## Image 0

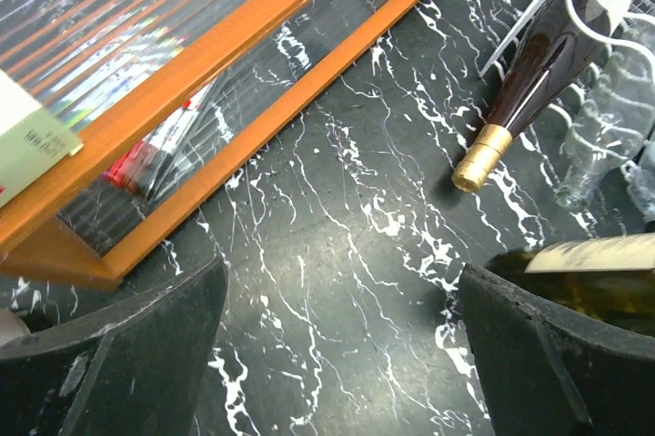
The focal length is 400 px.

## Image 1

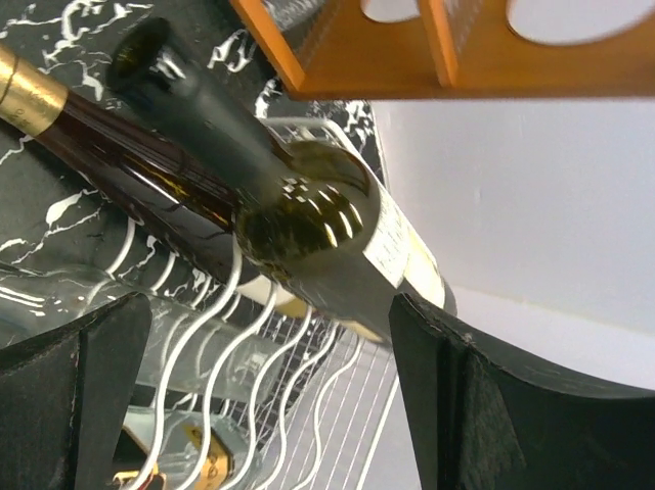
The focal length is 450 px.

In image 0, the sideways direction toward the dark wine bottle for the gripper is right.
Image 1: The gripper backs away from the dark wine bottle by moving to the right.
